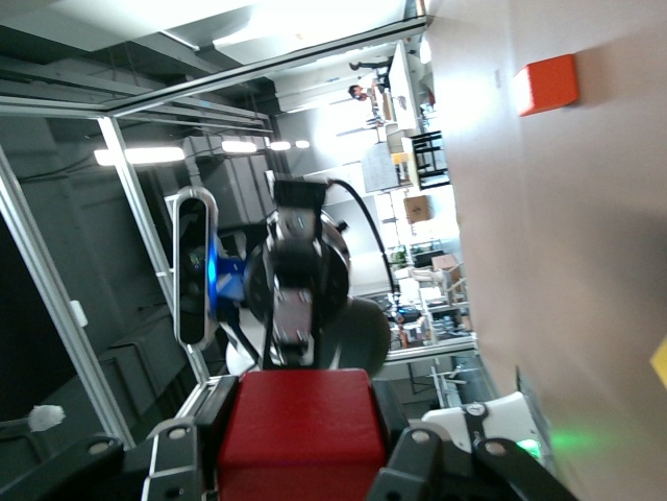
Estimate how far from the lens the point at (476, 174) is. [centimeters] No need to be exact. 100 centimeters.
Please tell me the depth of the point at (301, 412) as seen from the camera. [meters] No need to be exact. 0.13 meters.
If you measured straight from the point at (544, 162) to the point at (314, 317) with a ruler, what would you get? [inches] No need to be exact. 18 inches.
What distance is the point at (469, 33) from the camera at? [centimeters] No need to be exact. 82 centimeters.
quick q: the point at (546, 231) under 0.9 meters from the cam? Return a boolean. True
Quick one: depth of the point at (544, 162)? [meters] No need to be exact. 0.56 meters.
